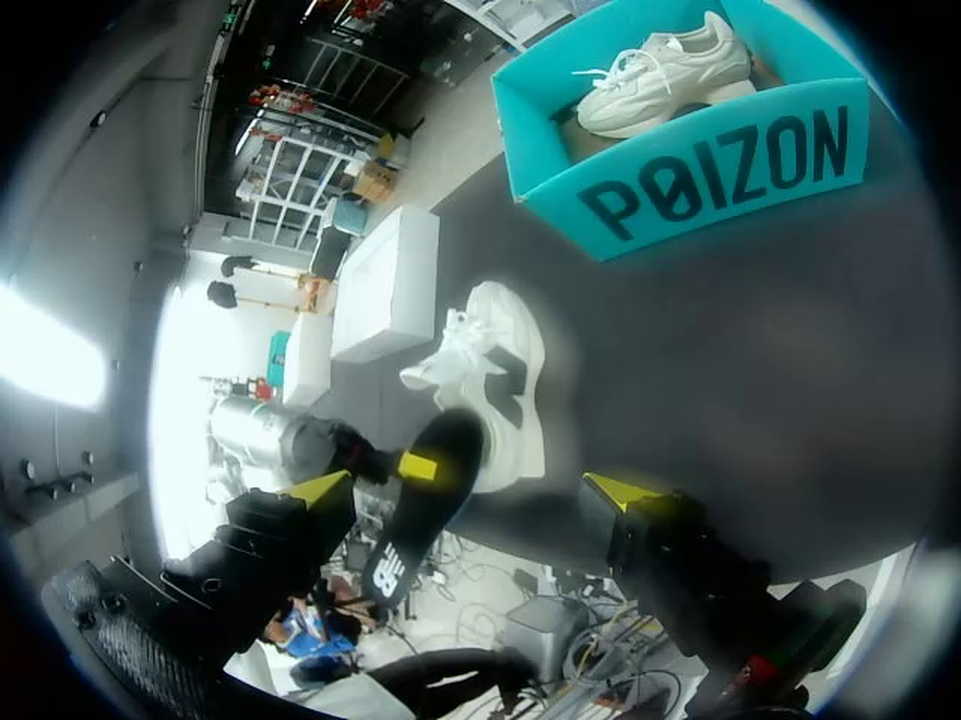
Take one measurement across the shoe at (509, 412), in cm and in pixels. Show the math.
Real size ≈ 23.0 cm
Edges: (448, 319), (544, 464)
Size in the image = sqrt((544 - 448)^2 + (464 - 319)^2) = 174 px
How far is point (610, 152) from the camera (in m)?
0.188
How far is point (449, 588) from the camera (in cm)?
159.4
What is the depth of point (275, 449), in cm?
34.5
